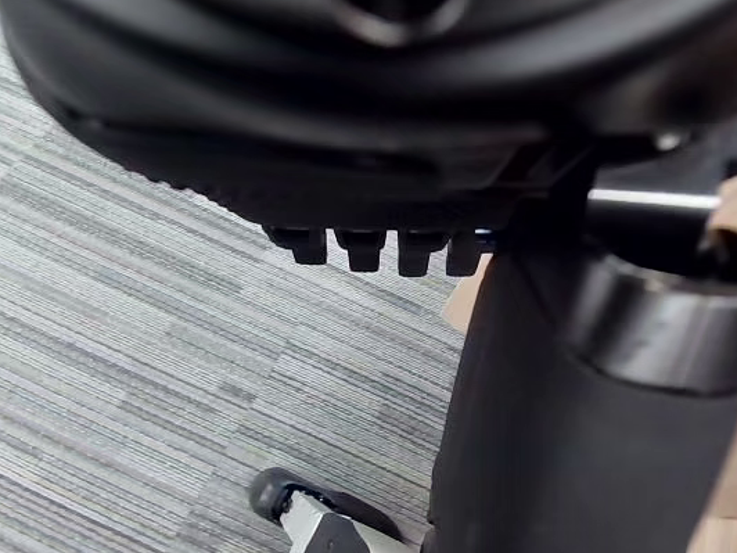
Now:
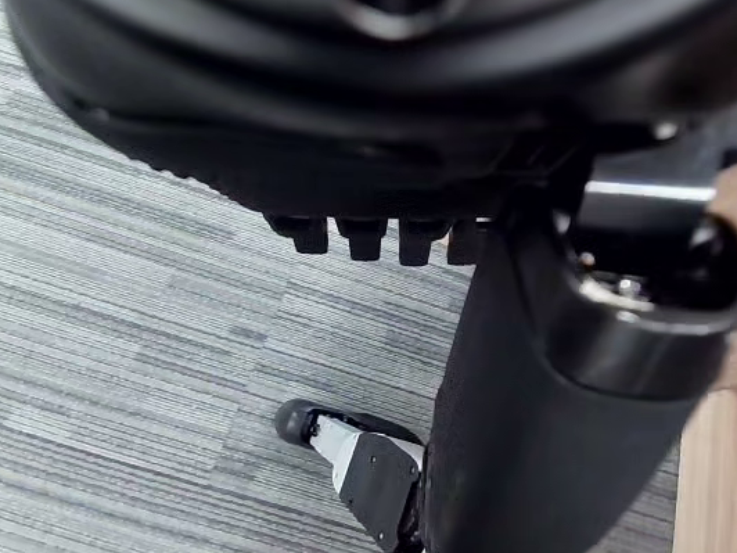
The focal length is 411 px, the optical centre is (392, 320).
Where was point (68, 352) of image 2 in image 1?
[53, 392]
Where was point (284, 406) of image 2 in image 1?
[261, 475]
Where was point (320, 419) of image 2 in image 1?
[295, 494]
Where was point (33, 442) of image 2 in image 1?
[0, 482]
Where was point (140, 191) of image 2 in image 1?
[156, 236]
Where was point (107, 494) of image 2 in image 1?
[62, 548]
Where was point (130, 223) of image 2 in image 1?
[140, 267]
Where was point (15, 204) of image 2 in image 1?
[32, 235]
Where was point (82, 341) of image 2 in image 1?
[69, 382]
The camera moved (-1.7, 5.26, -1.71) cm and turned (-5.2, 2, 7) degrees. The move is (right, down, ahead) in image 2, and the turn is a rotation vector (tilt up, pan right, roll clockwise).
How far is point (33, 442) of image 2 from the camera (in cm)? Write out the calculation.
Match in image 1: (0, 482)
Lens distortion: small
With the camera's turn undone = (0, 482) rotated by (5.2, -2, -7) degrees = (8, 492)
Disparity in y = 492 − 442 = 50 px
Pixels from centre = 492 − 320 = 172 px
Depth = (focal length × move down − pixels from centre × move ahead) / disparity = (411 × 5.26 − 172 × (-1.71)) / 50 = (2161.86 − (-294.12)) / 50 = 2455.98 / 50 = 49.1 cm
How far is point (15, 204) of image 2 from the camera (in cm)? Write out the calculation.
Match in image 1: (32, 235)
Lens distortion: small
With the camera's turn undone = (32, 235) rotated by (5.2, -2, -7) degrees = (-12, 240)
Disparity in y = 240 − 204 = 36 px
Pixels from centre = 240 − 320 = -80 px
Depth = (focal length × move down − pixels from centre × move ahead) / disparity = (411 × 5.26 − (-80) × (-1.71)) / 36 = (2161.86 − 136.8) / 36 = 2025.06 / 36 = 56.3 cm
